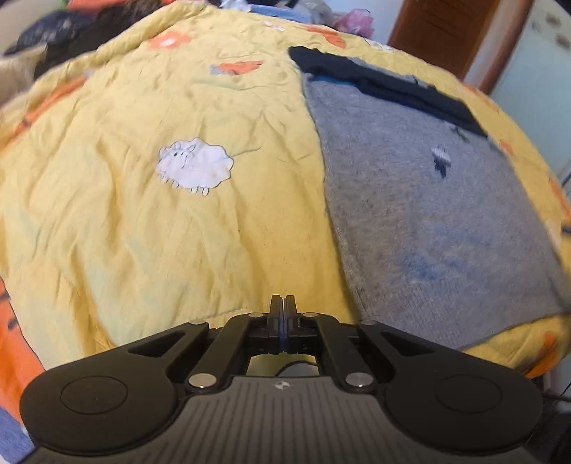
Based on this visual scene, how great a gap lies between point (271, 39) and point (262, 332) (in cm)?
56.0

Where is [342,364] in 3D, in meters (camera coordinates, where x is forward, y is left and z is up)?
(0.065, -0.017, -0.034)

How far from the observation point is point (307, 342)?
0.312ft

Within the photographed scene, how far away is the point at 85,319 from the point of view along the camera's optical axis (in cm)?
12.8

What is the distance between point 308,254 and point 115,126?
0.238 meters

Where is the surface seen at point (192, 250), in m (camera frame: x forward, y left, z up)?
(0.172, 0.059, -0.009)

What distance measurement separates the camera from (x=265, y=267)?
0.177 m

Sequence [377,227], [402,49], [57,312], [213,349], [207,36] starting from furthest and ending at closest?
[402,49] > [207,36] > [377,227] > [57,312] > [213,349]

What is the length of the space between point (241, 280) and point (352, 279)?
77 millimetres

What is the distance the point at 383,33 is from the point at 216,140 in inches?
98.49

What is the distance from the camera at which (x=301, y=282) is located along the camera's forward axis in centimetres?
17.6

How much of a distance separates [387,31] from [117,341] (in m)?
2.704

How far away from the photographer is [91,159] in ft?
0.643

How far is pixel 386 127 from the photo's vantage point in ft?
1.018

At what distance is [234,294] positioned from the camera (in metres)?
0.161

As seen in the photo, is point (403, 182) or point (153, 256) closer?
point (153, 256)

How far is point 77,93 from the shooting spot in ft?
0.851

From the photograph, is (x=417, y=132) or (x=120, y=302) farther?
(x=417, y=132)

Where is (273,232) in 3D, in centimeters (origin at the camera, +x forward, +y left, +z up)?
(19.3, 0.6, 0.4)

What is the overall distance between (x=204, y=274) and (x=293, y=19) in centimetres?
93.5

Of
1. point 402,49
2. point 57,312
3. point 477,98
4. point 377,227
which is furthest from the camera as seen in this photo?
point 402,49

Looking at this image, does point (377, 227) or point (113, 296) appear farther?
point (377, 227)

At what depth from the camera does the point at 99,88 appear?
269mm
